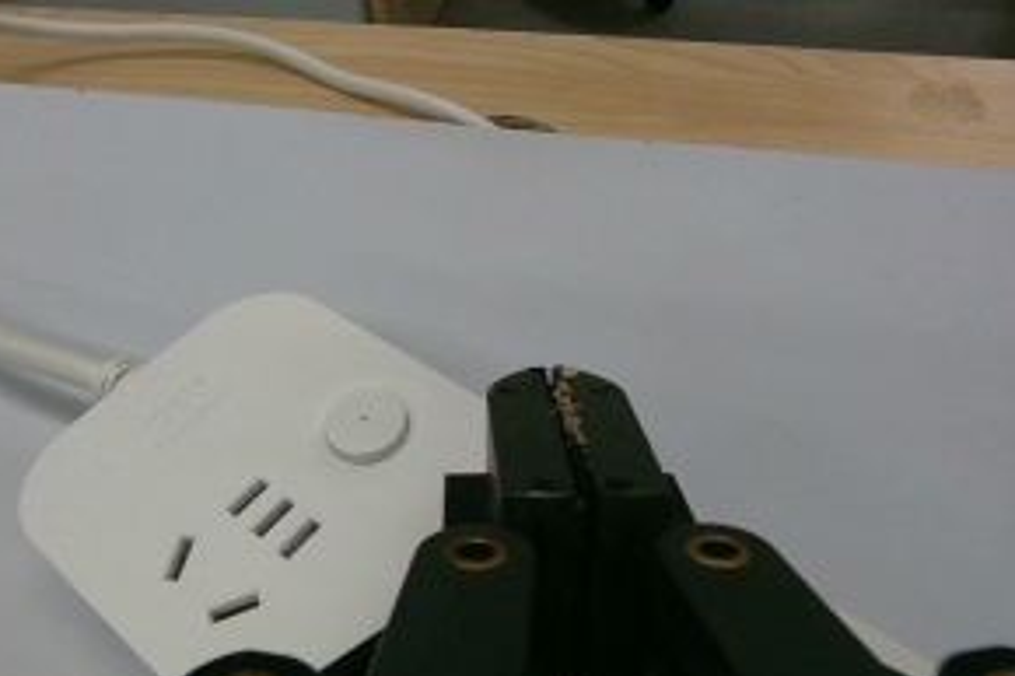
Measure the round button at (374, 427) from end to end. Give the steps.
Physical span ≈ 1.4 cm
Edge pixels: (327, 427), (407, 427)
Span in the image = 407 - 327 = 80 px
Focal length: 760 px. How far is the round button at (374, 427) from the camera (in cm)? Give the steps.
Depth = focal length · physical span / span in the image = 760 · 1.4 / 80 = 13.3 cm
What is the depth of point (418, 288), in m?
0.200
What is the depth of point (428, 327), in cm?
19.0
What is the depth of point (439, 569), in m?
0.072
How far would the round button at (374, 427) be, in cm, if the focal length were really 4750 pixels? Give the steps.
Depth = focal length · physical span / span in the image = 4750 · 1.4 / 80 = 83.1 cm
